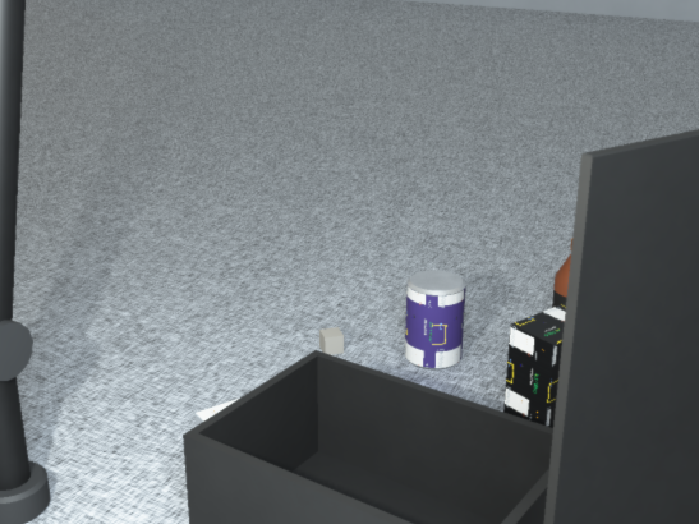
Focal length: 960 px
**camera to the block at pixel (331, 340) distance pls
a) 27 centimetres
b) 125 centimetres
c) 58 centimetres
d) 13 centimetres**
b

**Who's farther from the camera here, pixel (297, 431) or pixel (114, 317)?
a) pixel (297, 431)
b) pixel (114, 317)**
b

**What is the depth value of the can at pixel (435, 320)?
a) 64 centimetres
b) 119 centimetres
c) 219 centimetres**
b

